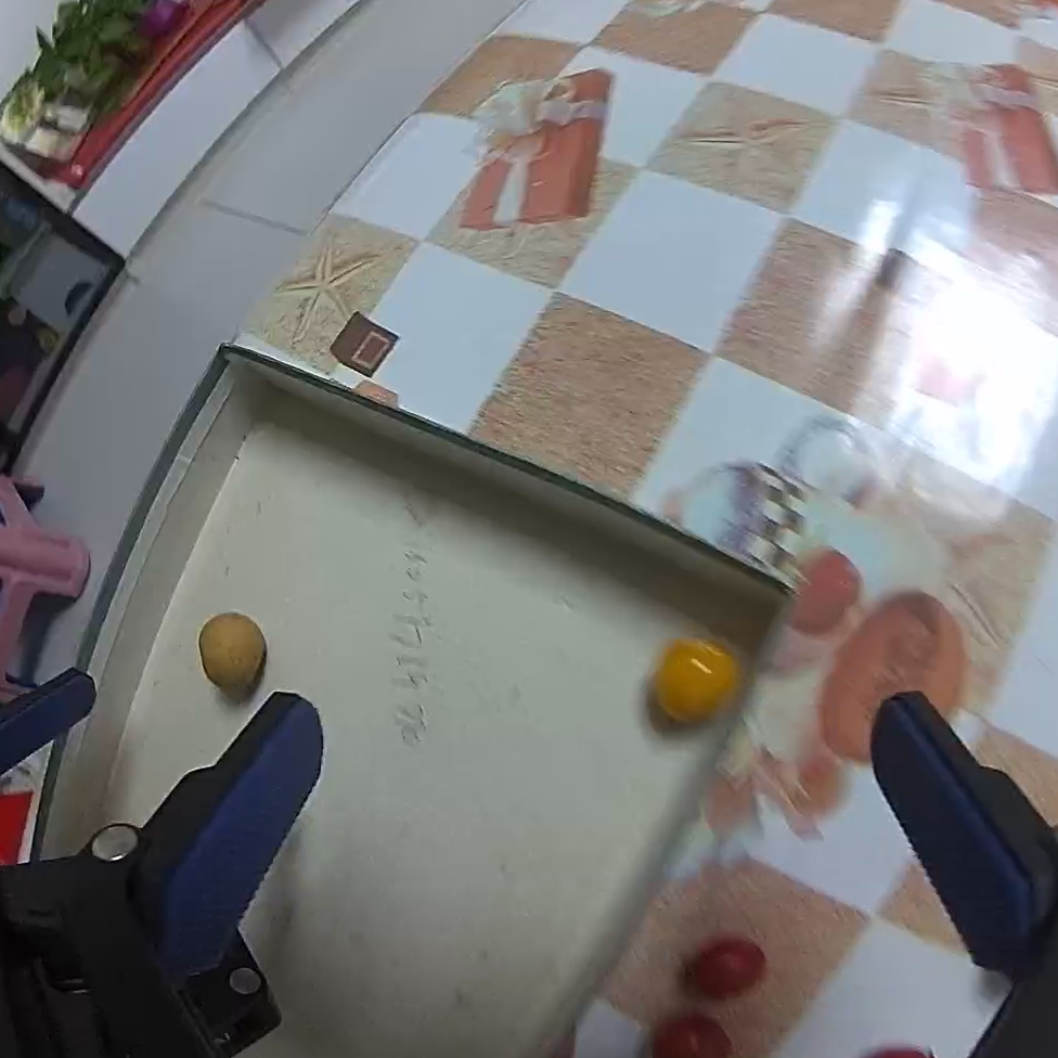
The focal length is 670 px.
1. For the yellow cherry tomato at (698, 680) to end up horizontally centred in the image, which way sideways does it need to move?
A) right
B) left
B
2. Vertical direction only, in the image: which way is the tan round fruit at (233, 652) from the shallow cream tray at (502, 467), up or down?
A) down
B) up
A
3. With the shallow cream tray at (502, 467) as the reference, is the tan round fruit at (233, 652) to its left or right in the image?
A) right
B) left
B
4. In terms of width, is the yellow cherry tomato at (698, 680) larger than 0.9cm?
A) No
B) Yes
B
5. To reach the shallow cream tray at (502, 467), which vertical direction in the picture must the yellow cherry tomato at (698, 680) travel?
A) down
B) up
B
